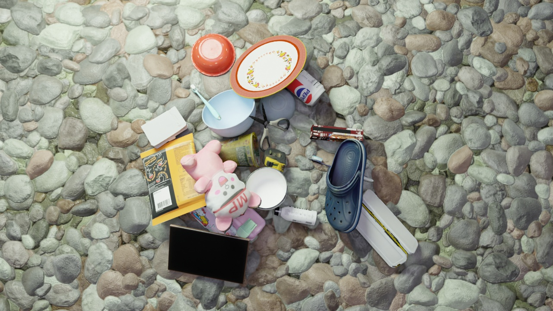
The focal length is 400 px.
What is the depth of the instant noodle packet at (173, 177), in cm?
106.3
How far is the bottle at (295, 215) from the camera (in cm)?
108.9
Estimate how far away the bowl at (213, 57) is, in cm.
113.7
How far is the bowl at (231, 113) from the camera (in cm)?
108.8
